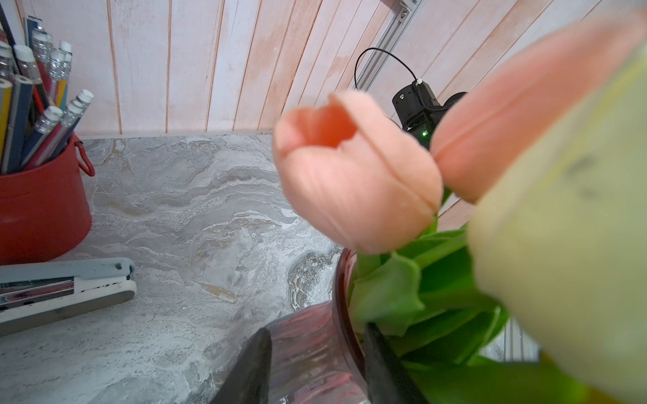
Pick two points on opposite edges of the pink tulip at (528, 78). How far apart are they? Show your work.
Actual span ≈ 1.7 cm
Edge pixels: (510, 59), (562, 114)
Apparent span = √((562 − 510)² + (114 − 59)²) = 76 px
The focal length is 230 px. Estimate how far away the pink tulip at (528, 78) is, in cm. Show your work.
Distance = focal length × actual span / apparent span = 230 × 1.7 / 76 = 5.1 cm
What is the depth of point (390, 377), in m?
0.066
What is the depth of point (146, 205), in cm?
31.0
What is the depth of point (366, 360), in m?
0.090
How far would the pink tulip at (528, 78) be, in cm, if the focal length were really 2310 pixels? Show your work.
Distance = focal length × actual span / apparent span = 2310 × 1.7 / 76 = 51.7 cm
